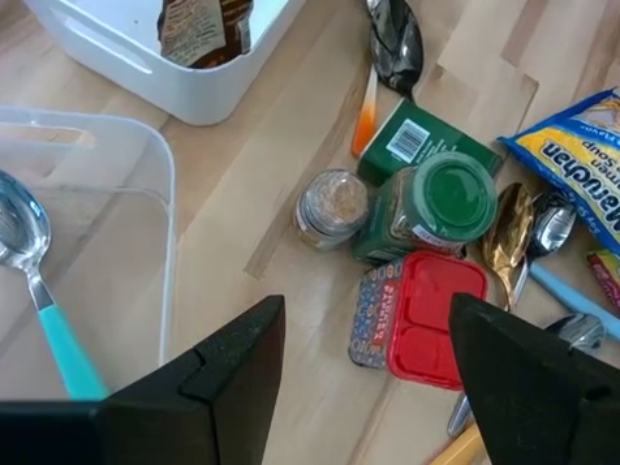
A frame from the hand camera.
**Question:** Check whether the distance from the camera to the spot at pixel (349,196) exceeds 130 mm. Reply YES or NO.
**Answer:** YES.

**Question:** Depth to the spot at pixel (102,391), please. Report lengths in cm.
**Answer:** 23.2 cm.

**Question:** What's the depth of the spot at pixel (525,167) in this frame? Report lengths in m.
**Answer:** 0.331 m.

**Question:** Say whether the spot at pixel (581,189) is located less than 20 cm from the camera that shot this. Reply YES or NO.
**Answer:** NO.

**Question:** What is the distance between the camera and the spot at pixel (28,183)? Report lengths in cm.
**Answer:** 26.3 cm.

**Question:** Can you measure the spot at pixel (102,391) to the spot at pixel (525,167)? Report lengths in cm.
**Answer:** 33.3 cm.

